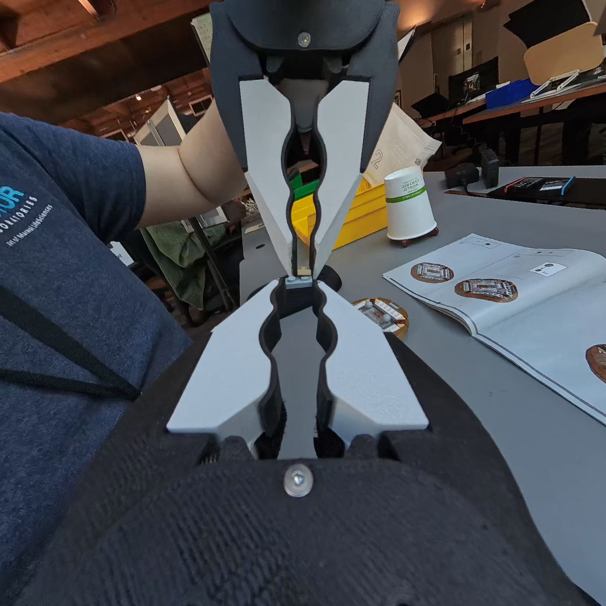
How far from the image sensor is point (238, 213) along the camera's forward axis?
1.283 m

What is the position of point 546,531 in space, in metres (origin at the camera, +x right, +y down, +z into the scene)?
(0.141, 0.132, 0.147)

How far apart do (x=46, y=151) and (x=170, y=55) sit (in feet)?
17.404

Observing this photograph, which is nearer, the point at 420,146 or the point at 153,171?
the point at 153,171

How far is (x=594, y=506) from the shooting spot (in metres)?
0.149

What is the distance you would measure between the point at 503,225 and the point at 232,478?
55.0 centimetres

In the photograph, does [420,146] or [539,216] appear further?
[420,146]

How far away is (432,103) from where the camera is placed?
83.11 inches

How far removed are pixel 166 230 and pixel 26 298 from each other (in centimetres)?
90.8

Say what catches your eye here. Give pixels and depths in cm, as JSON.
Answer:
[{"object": "open instruction booklet", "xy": [524, 311], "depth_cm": 27.4}, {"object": "yellow bin", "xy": [357, 213], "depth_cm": 56.8}, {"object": "grey plate", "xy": [298, 281], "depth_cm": 14.8}, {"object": "upturned paper cup", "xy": [410, 206], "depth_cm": 45.4}]

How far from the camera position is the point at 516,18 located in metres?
1.380

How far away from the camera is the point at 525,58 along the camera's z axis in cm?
153.6

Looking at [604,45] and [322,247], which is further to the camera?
[604,45]

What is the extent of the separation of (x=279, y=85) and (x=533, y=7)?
2173 millimetres

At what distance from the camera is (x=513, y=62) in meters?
4.162

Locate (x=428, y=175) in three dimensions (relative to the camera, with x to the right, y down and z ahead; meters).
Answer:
(0.424, -0.428, 0.857)

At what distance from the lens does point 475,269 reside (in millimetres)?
361

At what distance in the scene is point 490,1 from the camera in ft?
15.446
